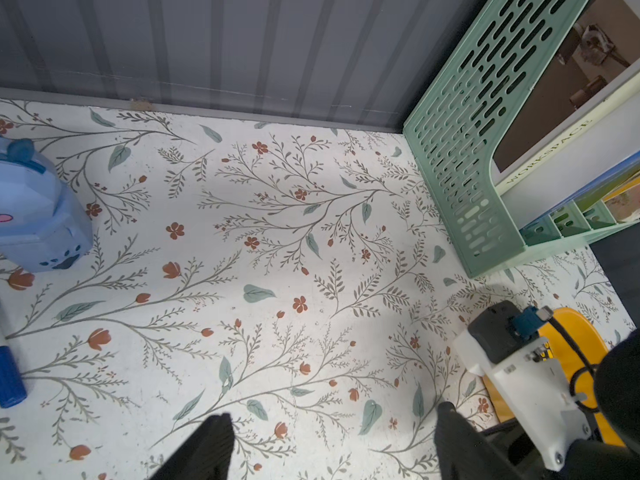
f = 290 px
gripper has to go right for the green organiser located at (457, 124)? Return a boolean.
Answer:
True
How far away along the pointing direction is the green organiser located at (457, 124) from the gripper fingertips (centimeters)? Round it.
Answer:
36
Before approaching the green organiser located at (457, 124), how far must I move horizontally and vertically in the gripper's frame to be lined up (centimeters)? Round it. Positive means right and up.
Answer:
(17, 6)
